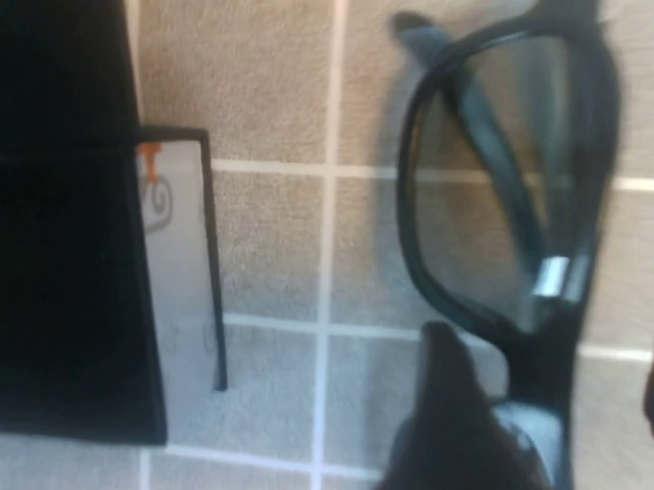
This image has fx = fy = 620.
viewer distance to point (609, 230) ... 0.15 m.
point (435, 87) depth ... 0.14 m.
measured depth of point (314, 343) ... 0.17 m.
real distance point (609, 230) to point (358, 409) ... 0.08 m.
